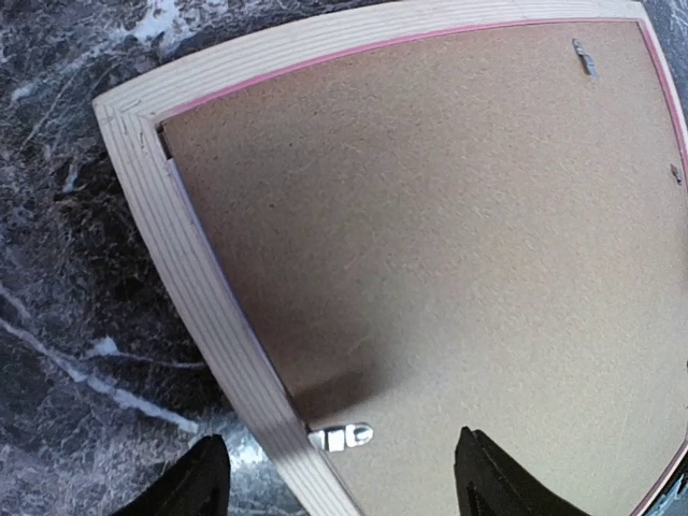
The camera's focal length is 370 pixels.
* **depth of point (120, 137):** 0.09 meters.
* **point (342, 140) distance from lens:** 0.11 meters.
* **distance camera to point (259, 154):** 0.11 meters.
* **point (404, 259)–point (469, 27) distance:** 0.10 meters.
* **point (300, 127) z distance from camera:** 0.11 meters.
